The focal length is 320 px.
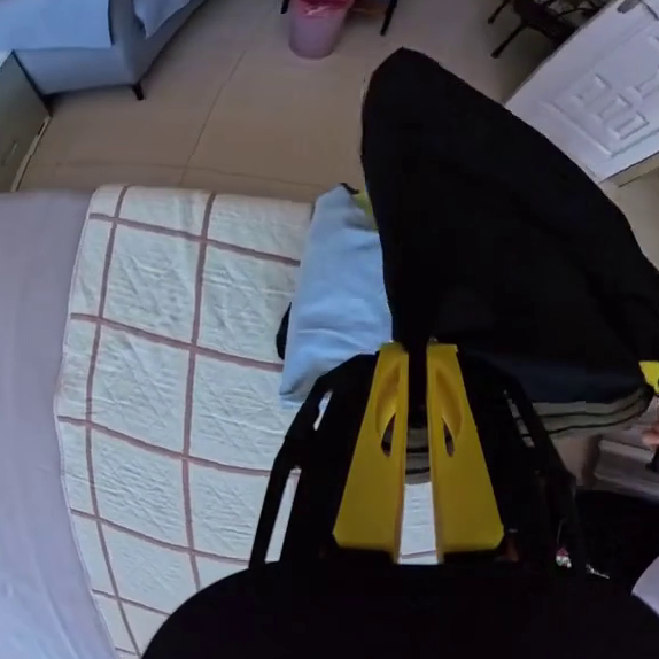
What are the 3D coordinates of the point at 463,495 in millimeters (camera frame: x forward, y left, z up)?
(62, -29, -38)

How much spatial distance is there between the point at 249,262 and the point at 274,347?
0.132 meters

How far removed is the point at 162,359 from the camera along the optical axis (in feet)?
1.482

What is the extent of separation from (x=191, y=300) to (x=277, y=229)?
166mm

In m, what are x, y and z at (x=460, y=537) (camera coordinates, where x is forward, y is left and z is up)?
(0.055, -0.026, -0.044)

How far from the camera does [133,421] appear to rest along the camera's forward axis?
0.436 meters

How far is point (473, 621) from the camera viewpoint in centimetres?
3.5

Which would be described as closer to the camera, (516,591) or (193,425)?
(516,591)

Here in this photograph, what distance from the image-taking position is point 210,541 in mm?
430

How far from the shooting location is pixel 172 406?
44.6 centimetres

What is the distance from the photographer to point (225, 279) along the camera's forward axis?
1.555 ft

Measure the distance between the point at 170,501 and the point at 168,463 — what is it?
6.0 cm

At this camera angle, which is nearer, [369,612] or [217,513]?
[369,612]

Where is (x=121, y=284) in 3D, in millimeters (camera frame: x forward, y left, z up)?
(455, 328, 72)

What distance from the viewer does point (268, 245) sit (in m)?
0.486

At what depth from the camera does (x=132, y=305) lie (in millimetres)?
454

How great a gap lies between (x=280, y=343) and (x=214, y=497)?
254 mm

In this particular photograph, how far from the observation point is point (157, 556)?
1.354 feet

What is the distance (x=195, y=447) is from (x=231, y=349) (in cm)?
15.3

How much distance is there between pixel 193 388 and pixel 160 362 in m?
0.064
